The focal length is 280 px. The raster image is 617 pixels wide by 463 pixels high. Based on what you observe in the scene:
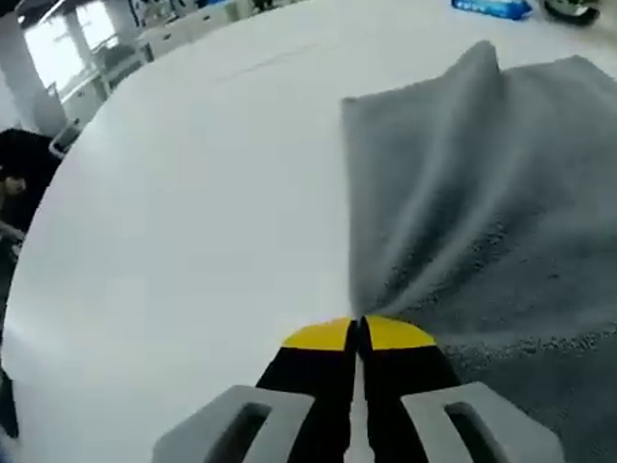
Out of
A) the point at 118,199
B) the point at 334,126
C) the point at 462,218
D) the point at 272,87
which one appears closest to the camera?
the point at 462,218

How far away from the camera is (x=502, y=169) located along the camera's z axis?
4.73 inches

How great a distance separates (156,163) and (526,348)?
352 mm

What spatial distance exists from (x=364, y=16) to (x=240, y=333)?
0.573 metres

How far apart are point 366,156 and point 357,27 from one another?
0.375 metres

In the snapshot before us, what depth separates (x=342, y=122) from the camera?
0.219 metres

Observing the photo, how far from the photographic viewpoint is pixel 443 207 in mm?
130

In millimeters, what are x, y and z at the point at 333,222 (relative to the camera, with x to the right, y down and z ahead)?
(15, -6, 171)

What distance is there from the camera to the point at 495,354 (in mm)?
91

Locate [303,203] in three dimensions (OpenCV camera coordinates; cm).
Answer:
(-0.3, -1.8, 18.7)

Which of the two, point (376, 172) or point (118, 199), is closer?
point (376, 172)

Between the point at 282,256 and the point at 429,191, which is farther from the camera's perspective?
the point at 282,256

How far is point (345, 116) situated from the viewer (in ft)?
0.721

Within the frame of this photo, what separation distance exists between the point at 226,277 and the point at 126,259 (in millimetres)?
113

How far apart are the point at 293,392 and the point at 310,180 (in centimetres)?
15.2

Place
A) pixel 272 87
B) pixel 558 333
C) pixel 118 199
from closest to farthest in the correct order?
pixel 558 333, pixel 118 199, pixel 272 87

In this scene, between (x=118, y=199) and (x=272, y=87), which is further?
(x=272, y=87)

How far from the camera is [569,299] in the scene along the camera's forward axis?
0.272 ft

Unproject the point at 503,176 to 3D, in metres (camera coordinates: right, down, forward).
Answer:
(0.098, -0.026, 0.118)

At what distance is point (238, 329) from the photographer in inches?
5.85

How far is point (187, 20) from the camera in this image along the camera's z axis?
5.877ft

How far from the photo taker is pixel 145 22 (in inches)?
141.02

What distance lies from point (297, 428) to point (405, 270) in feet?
0.299
